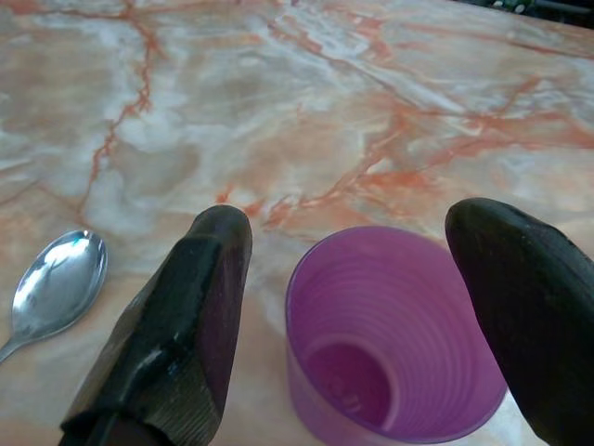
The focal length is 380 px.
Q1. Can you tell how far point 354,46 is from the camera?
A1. Approximately 0.465 m.

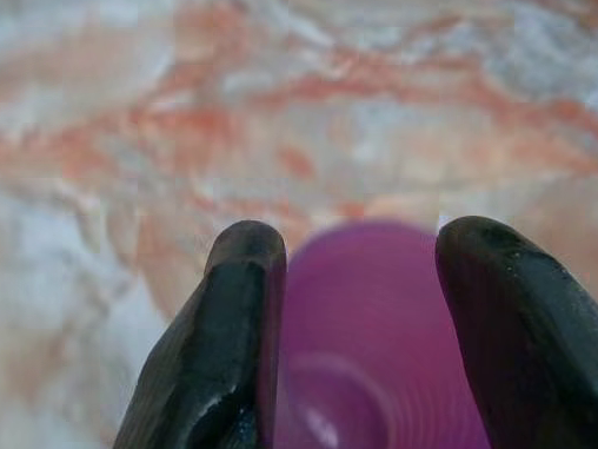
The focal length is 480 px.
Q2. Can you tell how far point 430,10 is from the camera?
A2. Approximately 0.467 m.

